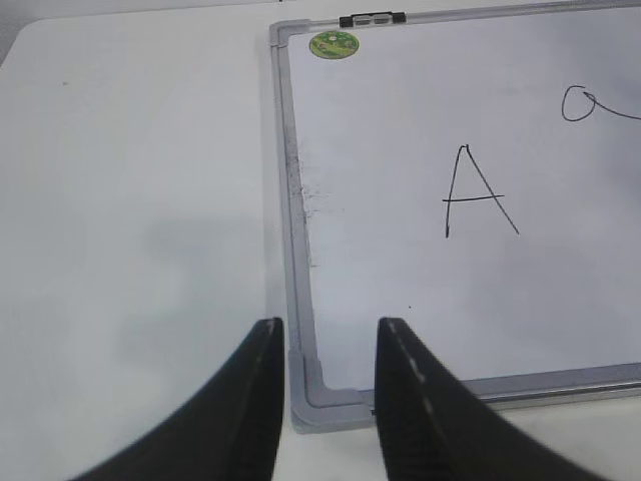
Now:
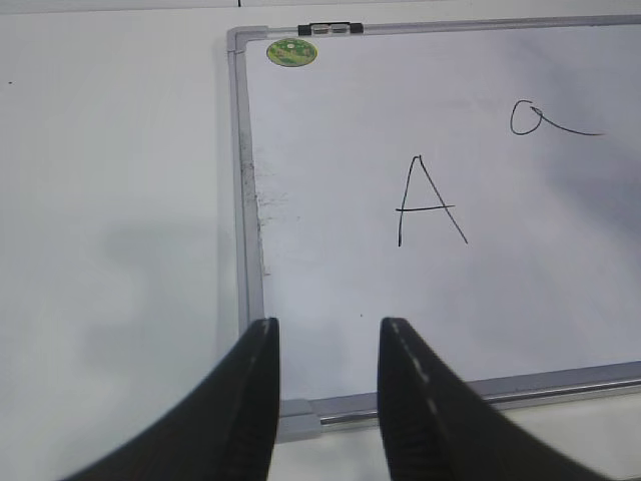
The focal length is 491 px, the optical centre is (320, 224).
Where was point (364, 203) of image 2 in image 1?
[409, 195]
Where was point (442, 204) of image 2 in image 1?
[491, 194]
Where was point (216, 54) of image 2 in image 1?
[259, 49]
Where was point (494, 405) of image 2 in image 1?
[548, 398]
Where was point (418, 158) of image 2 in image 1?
[465, 148]
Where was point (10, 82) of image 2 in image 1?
[65, 83]
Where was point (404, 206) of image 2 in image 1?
[451, 197]
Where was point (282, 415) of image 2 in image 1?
[327, 405]
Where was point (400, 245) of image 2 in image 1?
[447, 236]
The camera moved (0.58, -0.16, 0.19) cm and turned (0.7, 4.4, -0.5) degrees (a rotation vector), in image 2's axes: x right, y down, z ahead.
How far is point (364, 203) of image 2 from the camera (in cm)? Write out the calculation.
Same point in image 1: (409, 195)
Lens distortion: small
Corrected for the turn = (409, 195) rotated by (-0.7, -4.4, 0.5) degrees = (371, 202)
Parallax in x = 371 - 364 = 7 px, too small to triangulate
Estimated depth: about 41.2 cm
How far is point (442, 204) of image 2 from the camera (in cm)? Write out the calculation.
Same point in image 1: (491, 194)
Lens distortion: small
Corrected for the turn = (491, 194) rotated by (-0.7, -4.4, 0.5) degrees = (450, 202)
Parallax in x = 450 - 442 = 8 px, too small to triangulate
Estimated depth: about 41.5 cm
